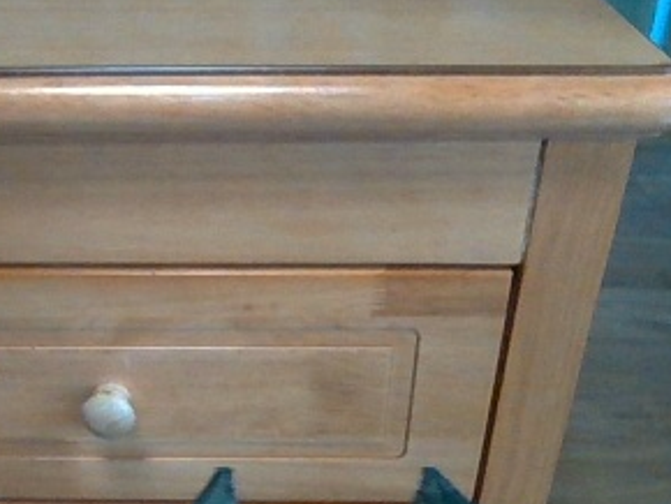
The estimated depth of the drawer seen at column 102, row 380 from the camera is 43.0 centimetres.
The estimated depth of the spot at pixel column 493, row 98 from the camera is 36.1 centimetres.
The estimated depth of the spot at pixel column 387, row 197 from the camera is 39.2 centimetres.
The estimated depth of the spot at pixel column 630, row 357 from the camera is 109.2 centimetres.
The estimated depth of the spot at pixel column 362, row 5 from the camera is 43.4 centimetres.
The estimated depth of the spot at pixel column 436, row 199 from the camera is 39.4 centimetres.
